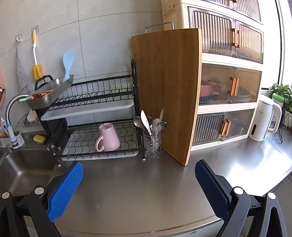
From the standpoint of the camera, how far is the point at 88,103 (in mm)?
490

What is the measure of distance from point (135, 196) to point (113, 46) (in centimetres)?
63.2

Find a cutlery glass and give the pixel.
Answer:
(151, 142)

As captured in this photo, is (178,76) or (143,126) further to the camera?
(143,126)

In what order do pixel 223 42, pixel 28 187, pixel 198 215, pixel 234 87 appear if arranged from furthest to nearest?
pixel 28 187
pixel 234 87
pixel 223 42
pixel 198 215

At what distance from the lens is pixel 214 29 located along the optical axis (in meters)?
0.368

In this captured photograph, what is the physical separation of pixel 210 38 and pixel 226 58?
0.101 meters

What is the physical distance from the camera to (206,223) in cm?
30.4

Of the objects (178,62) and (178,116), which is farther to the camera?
(178,116)

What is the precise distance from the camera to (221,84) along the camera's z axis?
478 millimetres

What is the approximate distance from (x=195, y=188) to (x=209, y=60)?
45.1 cm

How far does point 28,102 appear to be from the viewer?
328mm

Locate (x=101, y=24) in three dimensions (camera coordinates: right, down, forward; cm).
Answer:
(-19.7, -43.7, 50.7)

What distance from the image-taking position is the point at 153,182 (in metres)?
0.472

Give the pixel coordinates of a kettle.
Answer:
[264,117]

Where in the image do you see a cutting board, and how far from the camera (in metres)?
(169, 92), 0.473 metres

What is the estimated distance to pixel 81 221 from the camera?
0.317 m

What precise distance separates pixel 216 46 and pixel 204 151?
454 millimetres

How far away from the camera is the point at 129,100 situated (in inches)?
19.24

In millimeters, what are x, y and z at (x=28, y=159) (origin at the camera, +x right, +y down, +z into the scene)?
(-796, 273, 663)

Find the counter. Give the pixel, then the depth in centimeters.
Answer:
(138, 191), 43.7 centimeters
